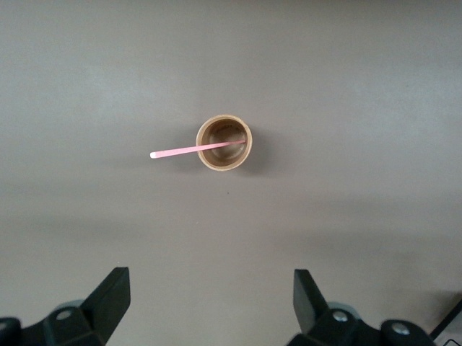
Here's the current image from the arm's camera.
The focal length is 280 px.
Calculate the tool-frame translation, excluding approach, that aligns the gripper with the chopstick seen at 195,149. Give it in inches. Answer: Left 1.6 in, then up 2.6 in
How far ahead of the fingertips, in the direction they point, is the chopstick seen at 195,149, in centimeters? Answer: Approx. 24.5 cm
